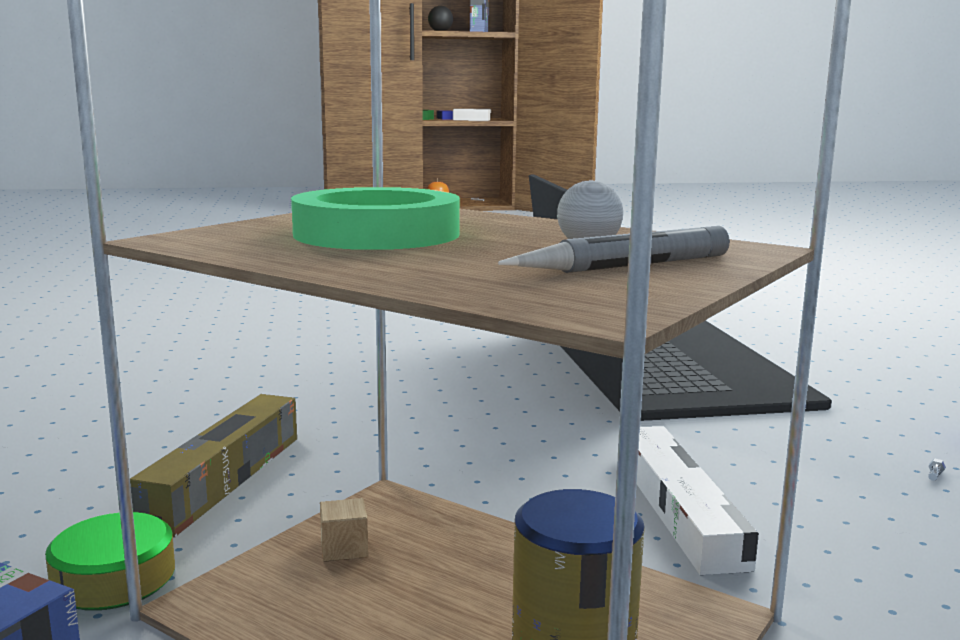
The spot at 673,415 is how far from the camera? Roughly 0.977 m
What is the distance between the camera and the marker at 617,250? Roughly 0.478 m
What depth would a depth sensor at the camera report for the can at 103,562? Roughly 0.614 m
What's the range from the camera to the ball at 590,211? Roughly 0.525 m
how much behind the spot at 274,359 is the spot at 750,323 Roughly 0.199 m
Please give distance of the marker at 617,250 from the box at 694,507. Roughly 0.308 m
